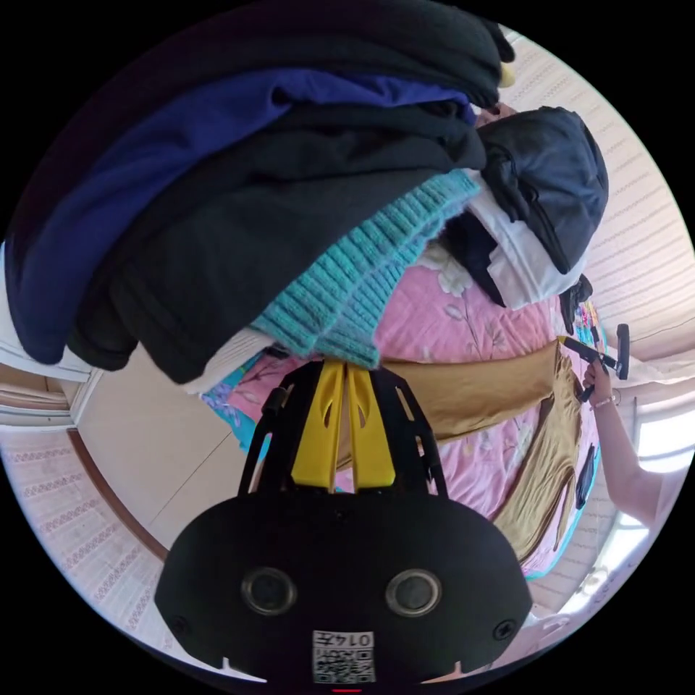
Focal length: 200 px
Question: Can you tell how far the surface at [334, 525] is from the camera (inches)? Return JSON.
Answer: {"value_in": 1.7}

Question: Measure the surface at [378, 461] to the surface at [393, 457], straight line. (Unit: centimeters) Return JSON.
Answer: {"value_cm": 0.6}

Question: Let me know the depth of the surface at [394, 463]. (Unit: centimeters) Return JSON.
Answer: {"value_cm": 6.5}

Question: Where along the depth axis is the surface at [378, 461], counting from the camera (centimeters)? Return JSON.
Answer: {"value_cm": 6.6}

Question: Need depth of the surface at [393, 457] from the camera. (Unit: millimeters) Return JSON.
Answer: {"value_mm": 67}

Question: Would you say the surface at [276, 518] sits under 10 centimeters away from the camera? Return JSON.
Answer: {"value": true}

